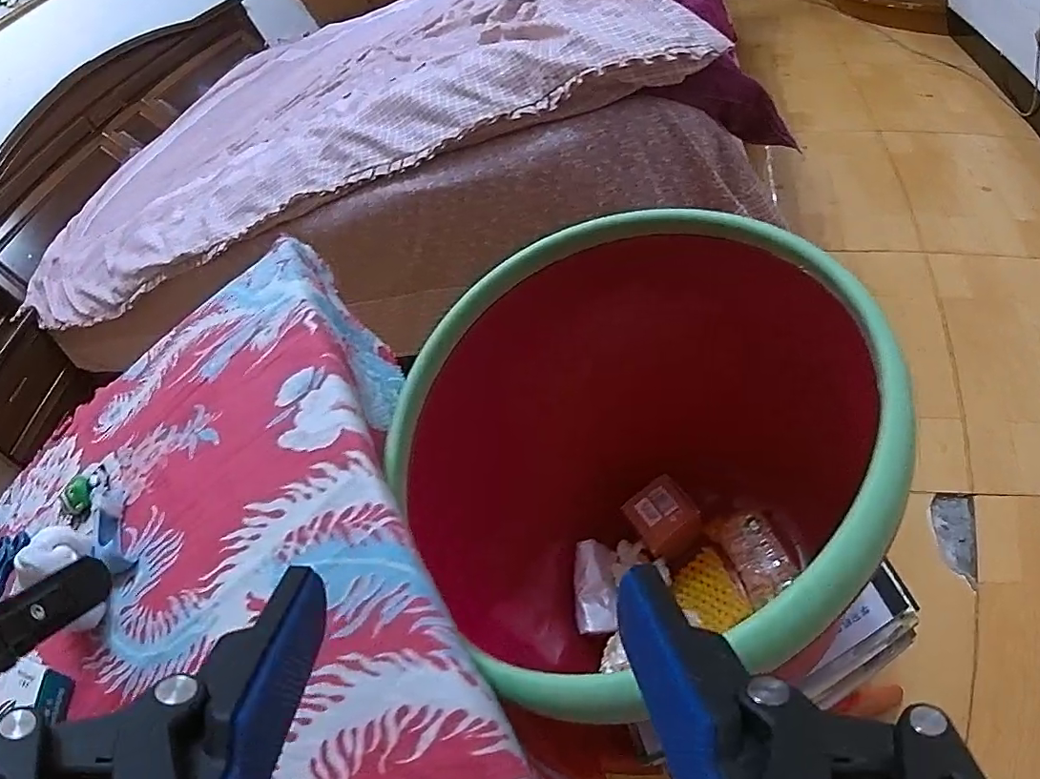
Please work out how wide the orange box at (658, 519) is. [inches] Close to 1.9 in.
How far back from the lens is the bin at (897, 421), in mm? It's about 154 mm away.
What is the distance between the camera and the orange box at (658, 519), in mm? That's 406 mm.
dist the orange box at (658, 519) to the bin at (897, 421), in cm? That's roughly 26.0 cm.
